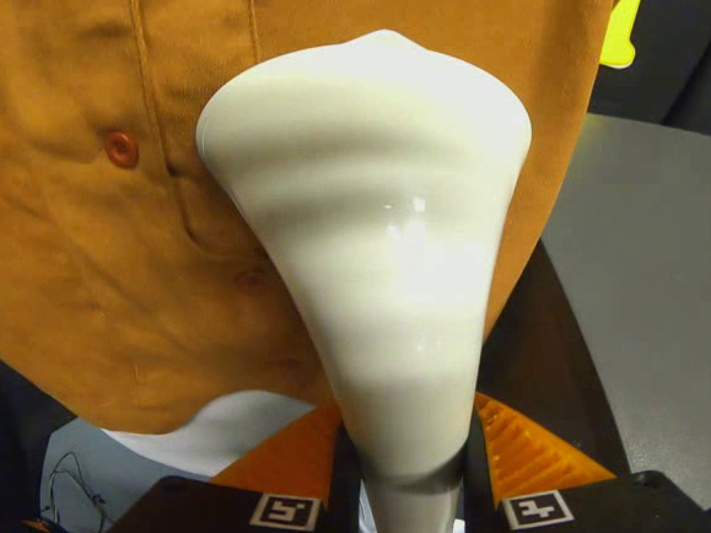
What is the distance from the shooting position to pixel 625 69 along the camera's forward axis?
55.5 cm

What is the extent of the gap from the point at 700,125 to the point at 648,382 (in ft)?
3.07

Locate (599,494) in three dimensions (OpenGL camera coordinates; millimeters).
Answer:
(50, -60, -63)

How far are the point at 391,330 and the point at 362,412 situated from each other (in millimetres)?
30

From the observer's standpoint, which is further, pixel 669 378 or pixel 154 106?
pixel 669 378

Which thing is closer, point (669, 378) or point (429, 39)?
point (429, 39)

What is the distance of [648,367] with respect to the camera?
13.8cm

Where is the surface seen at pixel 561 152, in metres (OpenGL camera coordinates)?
(0.074, 0.047, -0.126)

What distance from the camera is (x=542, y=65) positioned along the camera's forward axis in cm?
10.2

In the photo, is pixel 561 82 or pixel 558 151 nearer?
pixel 561 82

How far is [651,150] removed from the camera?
23.0cm

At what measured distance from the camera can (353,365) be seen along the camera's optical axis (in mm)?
107

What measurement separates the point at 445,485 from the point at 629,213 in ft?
0.65

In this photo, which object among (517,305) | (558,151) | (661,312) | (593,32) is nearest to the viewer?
(593,32)

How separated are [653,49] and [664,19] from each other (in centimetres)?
8.5

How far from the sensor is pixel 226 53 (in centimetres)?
9.5

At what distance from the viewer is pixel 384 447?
10.8 centimetres

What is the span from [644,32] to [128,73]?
0.84 metres

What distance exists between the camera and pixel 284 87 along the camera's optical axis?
0.10 m

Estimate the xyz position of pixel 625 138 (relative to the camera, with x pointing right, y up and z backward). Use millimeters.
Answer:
(200, 108, -237)

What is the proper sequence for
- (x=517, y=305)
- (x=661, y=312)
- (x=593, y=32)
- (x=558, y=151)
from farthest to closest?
(x=517, y=305) > (x=661, y=312) > (x=558, y=151) > (x=593, y=32)

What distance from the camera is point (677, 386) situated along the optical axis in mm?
129

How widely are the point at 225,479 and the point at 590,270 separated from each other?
18.4 centimetres
